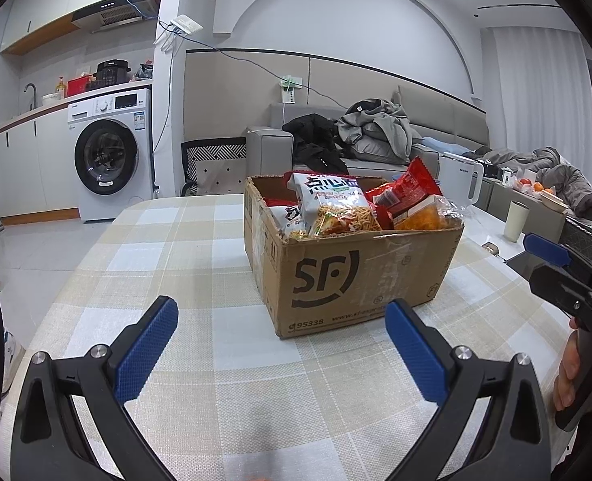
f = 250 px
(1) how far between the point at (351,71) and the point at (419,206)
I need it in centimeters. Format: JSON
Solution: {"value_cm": 247.8}
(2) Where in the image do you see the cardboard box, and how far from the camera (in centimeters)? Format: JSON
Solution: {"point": [352, 272], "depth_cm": 24.6}
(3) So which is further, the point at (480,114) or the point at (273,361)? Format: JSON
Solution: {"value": "point at (480,114)"}
